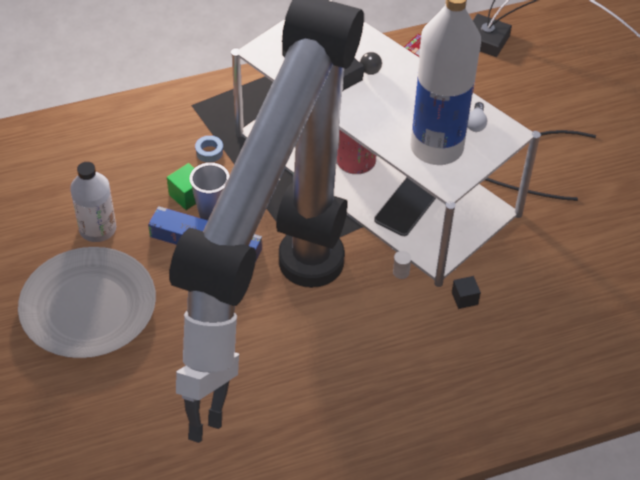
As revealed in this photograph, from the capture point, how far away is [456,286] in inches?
80.75

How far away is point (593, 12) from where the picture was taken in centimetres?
253.7

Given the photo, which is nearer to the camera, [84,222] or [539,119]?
[84,222]

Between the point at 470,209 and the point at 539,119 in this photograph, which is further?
the point at 539,119

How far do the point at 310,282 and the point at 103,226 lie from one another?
14.49 inches

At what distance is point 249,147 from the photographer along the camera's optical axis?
170.5cm

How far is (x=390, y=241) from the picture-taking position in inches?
84.37

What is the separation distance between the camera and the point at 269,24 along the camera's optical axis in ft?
11.191

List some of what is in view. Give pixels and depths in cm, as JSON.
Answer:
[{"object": "cube", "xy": [466, 292], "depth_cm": 204.4}, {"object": "phone", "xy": [404, 208], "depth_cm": 217.9}]

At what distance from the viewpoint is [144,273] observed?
6.805ft

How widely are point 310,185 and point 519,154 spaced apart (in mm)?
529

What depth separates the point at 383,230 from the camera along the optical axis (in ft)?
7.080

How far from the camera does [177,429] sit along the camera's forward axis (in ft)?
6.284

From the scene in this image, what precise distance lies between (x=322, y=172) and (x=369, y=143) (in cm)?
14.1

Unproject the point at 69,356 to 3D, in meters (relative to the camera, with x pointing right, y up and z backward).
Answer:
(-0.397, -0.184, -1.967)

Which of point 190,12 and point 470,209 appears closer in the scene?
point 470,209

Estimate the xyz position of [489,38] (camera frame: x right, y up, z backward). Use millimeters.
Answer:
(332, 395, -2436)

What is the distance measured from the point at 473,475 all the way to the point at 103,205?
2.468 ft
